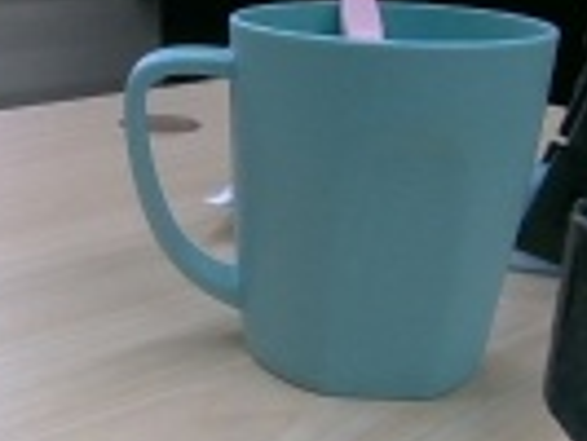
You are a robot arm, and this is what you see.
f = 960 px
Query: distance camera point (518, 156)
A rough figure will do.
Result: 26 centimetres
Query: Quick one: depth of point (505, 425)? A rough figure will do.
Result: 27 centimetres
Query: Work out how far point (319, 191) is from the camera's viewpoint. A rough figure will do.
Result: 25 centimetres
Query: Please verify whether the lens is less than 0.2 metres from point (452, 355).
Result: nope
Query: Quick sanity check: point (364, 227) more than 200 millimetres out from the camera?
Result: yep
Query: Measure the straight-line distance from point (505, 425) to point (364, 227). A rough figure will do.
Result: 7 centimetres
